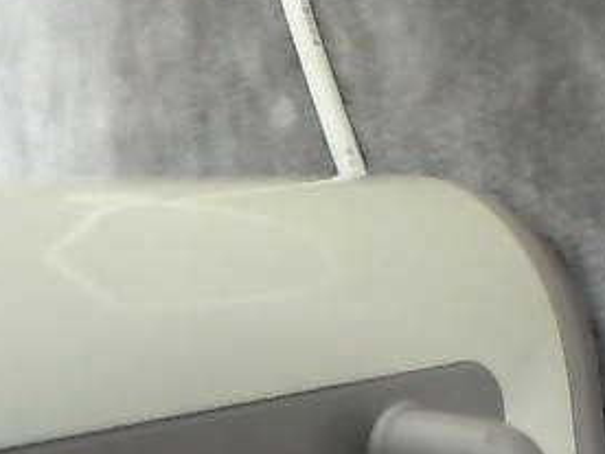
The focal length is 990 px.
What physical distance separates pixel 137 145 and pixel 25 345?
0.25 m

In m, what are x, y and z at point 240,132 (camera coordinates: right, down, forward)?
(-0.019, -0.029, 0.320)

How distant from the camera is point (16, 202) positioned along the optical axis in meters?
0.15

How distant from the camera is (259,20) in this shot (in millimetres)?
307

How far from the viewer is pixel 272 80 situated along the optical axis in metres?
0.30

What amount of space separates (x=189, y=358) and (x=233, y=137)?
191mm

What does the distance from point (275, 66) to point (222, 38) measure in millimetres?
30

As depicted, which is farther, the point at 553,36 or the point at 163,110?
the point at 163,110

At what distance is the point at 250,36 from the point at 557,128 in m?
0.13

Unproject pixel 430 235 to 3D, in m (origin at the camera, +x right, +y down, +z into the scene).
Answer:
(0.023, 0.001, 0.181)

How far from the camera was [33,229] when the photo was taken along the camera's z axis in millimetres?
146

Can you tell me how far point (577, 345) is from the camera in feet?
0.62

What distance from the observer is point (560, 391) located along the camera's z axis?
7.00 inches

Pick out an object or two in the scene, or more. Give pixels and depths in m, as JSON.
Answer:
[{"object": "button", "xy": [448, 446], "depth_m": 0.139}]

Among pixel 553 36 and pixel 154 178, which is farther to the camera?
pixel 154 178

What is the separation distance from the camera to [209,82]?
1.091ft

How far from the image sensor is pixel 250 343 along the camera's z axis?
0.477 ft

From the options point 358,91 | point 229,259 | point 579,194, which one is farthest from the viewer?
point 358,91
